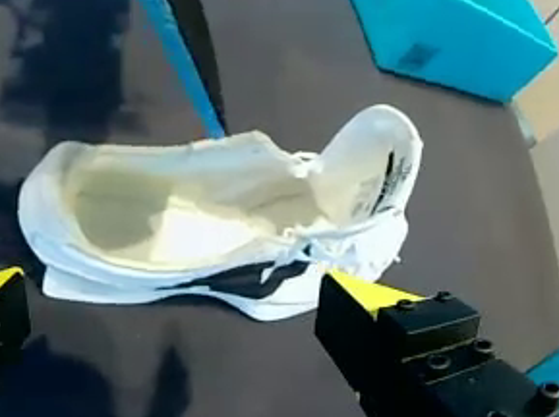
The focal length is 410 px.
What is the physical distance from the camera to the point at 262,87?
382 mm

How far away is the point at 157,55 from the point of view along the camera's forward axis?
0.342 m

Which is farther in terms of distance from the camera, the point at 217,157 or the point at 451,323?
the point at 217,157

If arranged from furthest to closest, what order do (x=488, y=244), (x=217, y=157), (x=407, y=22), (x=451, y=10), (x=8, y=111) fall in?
(x=488, y=244) > (x=407, y=22) > (x=451, y=10) > (x=8, y=111) > (x=217, y=157)

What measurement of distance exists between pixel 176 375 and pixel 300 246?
130mm

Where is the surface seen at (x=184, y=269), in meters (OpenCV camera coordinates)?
(-0.048, 0.032, 0.206)

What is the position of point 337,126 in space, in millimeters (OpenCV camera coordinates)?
(61, -81, 407)

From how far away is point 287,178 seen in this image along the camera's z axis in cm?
24.9

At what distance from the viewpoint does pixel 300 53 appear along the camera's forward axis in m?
0.425

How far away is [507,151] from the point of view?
1.829 ft

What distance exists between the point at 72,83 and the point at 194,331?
22.3cm

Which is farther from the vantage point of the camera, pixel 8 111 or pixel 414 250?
pixel 414 250

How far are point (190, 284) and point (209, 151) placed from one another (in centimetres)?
8.7

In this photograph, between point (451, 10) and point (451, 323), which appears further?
point (451, 10)

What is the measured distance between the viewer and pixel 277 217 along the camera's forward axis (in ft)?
0.941

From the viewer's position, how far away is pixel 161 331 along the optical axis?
27.0 centimetres

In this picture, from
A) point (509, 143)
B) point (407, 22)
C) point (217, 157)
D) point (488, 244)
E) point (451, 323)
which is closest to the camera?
point (451, 323)

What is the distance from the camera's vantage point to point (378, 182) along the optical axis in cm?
21.3

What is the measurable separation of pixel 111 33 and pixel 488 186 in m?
0.492

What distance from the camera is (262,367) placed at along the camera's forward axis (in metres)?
0.294

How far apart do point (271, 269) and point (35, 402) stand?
180mm

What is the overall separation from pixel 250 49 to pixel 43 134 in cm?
22.5

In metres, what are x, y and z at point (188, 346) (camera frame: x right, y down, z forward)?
(-0.059, 0.100, 0.275)
